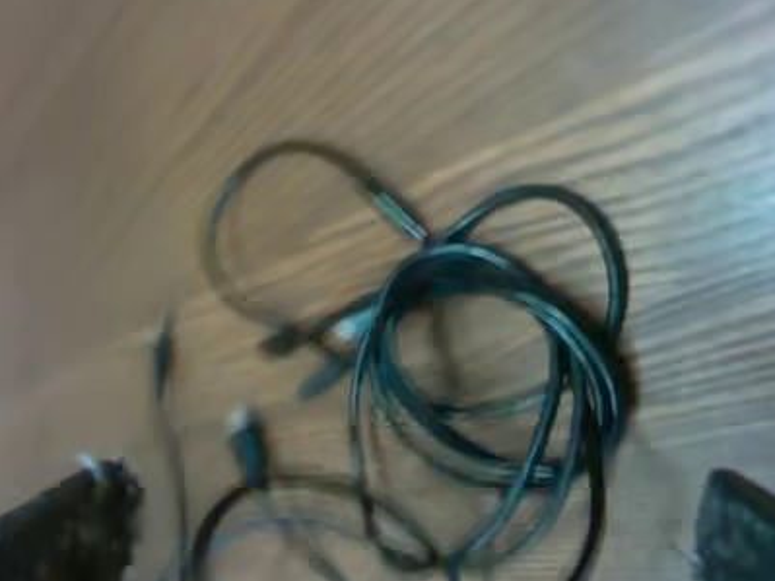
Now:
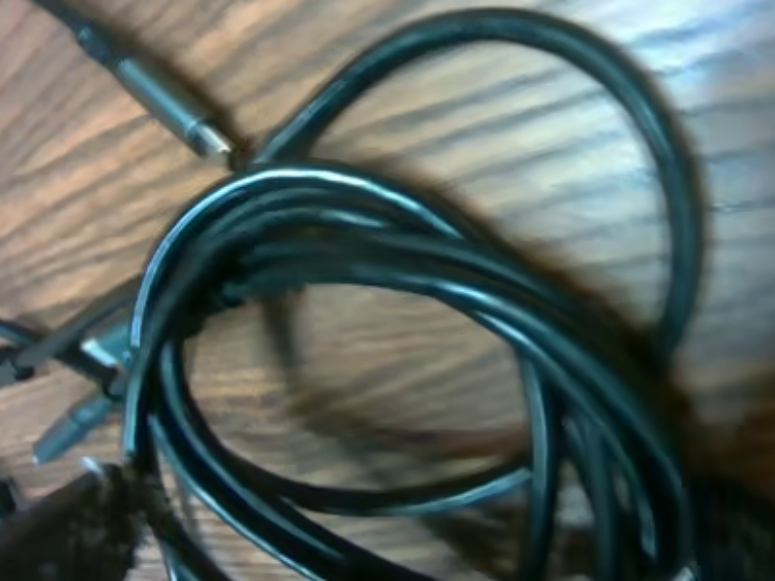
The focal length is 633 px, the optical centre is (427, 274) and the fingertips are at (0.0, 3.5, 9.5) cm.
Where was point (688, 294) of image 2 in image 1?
[621, 308]
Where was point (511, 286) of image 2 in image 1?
[540, 298]
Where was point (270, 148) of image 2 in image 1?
[444, 237]
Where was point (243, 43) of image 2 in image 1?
[434, 189]
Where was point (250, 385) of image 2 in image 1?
[420, 358]
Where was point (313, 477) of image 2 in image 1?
[445, 403]
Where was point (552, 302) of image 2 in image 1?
[562, 305]
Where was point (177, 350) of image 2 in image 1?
[395, 322]
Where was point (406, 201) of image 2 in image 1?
[505, 262]
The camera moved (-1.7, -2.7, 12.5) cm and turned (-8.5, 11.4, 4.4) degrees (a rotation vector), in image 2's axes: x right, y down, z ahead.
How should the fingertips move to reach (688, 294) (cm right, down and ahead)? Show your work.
In image 1: (621, 308)
Lens distortion: small
Corrected for the turn = (621, 308) rotated by (8.5, -11.4, -4.4) degrees = (488, 204)
Shift in x = 488 - 688 = -200 px
Pixels from centre = 488 - 427 = 61 px
Depth = (focal length · move right - pixels from centre · move ahead) / shift = (633 · (-1.7) - 61 · 12.5) / (-200) = (-1076.1 - 762.5) / (-200) = -1838.6 / (-200) = 9.2 cm
Right of the camera = (x - centre x) · depth / focal length = (688 - 427) · 9.2 / 633 = 3.8 cm
Down from the camera = (y - centre y) · depth / focal length = (294 - 274) · 9.2 / 633 = 0.3 cm
Offset = (right, down, depth) - fingertips = (3.8, 0.3, 9.2) - (0.0, 3.5, 9.5) = (3.8, -3.2, -0.3) cm
Would closing now pinch that exact spot? no
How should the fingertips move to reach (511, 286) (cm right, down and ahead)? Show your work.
In image 1: (540, 298)
Lens distortion: small
Corrected for the turn = (540, 298) rotated by (8.5, -11.4, -4.4) degrees = (411, 200)
Shift in x = 411 - 511 = -100 px
Pixels from centre = 411 - 427 = -16 px
Depth = (focal length · move right - pixels from centre · move ahead) / shift = (633 · (-1.7) - (-16) · 12.5) / (-100) = (-1076.1 - (-200)) / (-100) = -876.1 / (-100) = 8.8 cm
Right of the camera = (x - centre x) · depth / focal length = (511 - 427) · 8.8 / 633 = 1.2 cm
Down from the camera = (y - centre y) · depth / focal length = (286 - 274) · 8.8 / 633 = 0.2 cm
Offset = (right, down, depth) - fingertips = (1.2, 0.2, 8.8) - (0.0, 3.5, 9.5) = (1.2, -3.3, -0.7) cm
Would closing now pinch that exact spot? no
